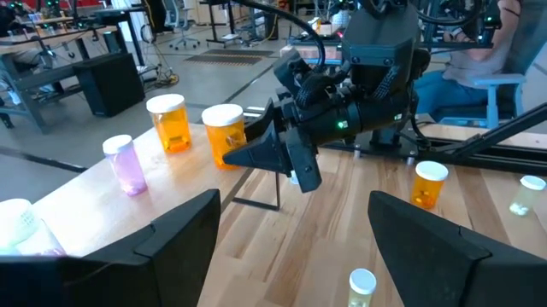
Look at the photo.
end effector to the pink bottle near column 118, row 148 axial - 15.8 cm
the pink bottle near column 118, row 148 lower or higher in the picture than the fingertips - higher
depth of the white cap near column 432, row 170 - 43.4 cm
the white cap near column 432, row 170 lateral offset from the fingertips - 23.6 cm to the right
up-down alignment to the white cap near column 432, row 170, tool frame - 11.5 cm down
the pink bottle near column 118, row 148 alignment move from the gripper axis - 16.4 cm to the left, 3.0 cm down
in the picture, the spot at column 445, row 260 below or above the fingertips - below
